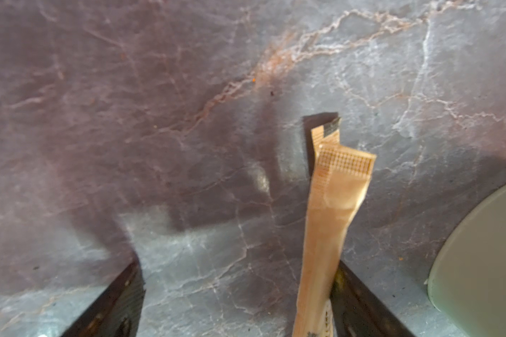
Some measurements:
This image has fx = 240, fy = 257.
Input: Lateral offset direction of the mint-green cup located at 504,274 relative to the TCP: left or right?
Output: right
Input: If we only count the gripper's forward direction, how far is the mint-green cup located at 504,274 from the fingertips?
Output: approx. 0.4 in
